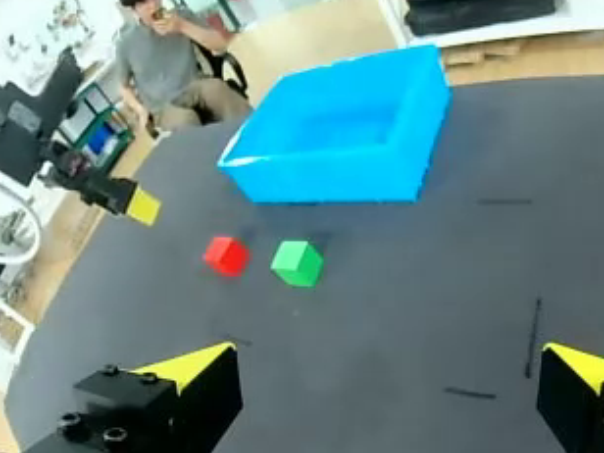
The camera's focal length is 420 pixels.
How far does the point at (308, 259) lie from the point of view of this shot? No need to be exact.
372 mm

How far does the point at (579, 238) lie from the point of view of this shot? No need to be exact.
255 mm

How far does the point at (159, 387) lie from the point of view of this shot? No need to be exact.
82 mm

